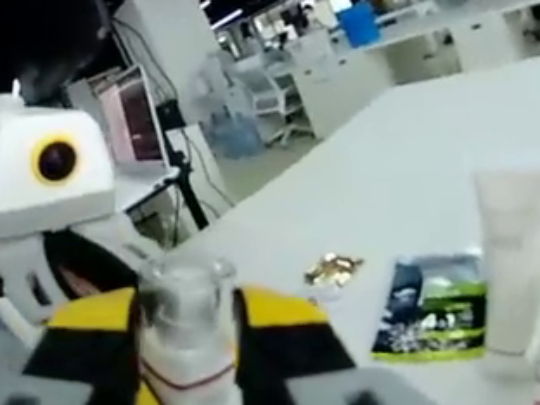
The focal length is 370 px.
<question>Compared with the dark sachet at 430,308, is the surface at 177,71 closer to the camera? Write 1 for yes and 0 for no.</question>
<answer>0</answer>
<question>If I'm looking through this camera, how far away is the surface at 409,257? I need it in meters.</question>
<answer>0.440 m.</answer>
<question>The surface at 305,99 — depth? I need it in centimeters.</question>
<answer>319.8 cm.</answer>
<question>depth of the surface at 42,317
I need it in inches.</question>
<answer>4.9 in.</answer>
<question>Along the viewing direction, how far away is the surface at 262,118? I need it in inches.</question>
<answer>155.4 in.</answer>
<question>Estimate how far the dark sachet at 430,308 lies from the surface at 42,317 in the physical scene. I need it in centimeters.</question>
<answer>34.9 cm.</answer>
